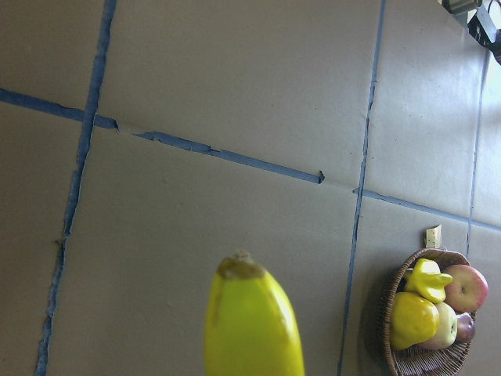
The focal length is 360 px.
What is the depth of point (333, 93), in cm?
51.6
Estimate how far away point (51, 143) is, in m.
0.30
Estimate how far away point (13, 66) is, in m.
0.28
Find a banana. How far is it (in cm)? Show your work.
Pixel: (253, 340)
Endpoints: (207, 313), (293, 313)
Span in the image = 293 - 207 = 86 px
True span ≈ 3.5 cm
Distance = focal length · true span / span in the image = 360 · 3.5 / 86 = 14.7 cm
